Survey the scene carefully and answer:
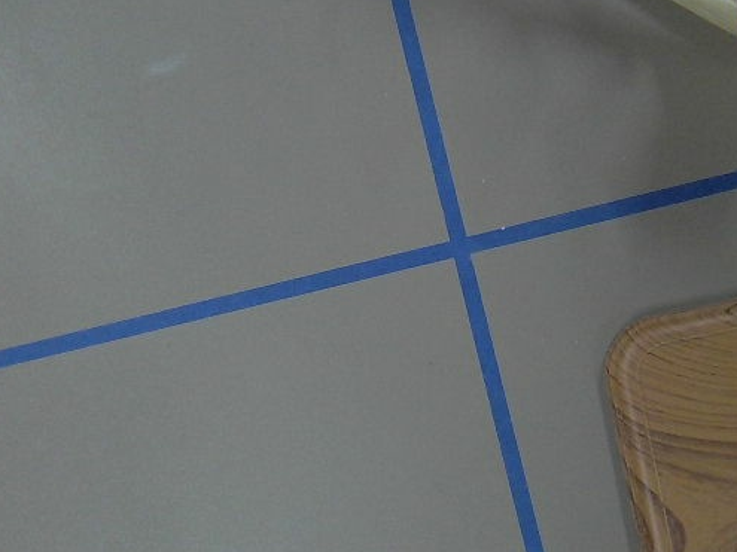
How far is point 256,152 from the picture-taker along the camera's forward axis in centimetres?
41.0

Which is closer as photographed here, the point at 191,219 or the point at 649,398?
the point at 649,398

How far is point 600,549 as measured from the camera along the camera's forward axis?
1.303 ft

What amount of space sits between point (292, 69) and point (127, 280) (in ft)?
0.481

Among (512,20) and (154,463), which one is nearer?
(512,20)

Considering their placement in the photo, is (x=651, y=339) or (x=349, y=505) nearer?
(x=651, y=339)

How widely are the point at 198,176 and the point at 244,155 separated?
2.8 cm

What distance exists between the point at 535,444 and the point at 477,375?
5.0 centimetres

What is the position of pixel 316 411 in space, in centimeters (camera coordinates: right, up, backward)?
(-2.8, -7.4, -41.1)

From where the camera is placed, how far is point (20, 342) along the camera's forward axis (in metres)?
0.427

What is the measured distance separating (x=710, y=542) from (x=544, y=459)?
10.3 centimetres

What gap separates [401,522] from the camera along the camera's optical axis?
40.8cm

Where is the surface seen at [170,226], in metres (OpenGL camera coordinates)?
(-0.107, 0.027, -0.417)

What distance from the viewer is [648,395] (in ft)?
1.253

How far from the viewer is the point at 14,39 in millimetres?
423

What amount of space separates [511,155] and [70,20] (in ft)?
0.825

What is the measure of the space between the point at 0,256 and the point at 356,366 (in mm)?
202

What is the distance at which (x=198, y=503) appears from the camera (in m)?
0.419

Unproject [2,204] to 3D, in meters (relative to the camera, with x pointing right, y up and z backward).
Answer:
(-0.197, 0.039, -0.426)

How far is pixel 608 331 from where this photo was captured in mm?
393

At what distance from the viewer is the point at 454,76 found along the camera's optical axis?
39.8cm
